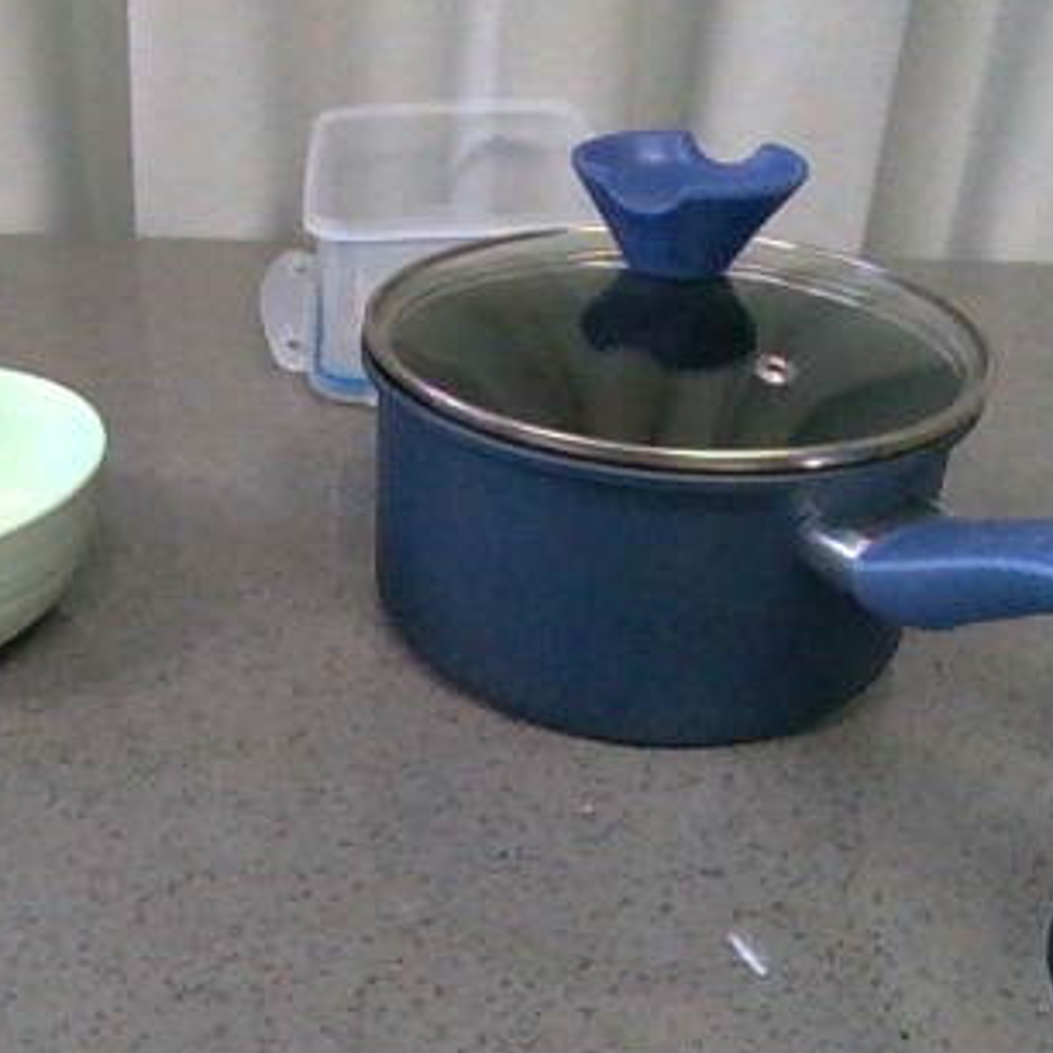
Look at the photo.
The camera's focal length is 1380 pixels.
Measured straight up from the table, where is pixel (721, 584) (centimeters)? 5.6
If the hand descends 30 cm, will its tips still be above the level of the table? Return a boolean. false
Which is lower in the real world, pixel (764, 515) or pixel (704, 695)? pixel (704, 695)
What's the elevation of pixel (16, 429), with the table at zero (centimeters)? 4.2
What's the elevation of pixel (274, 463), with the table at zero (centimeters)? 0.0
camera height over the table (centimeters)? 22.5
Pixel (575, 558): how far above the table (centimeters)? 5.8
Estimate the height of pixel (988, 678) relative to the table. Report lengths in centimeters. 0.0
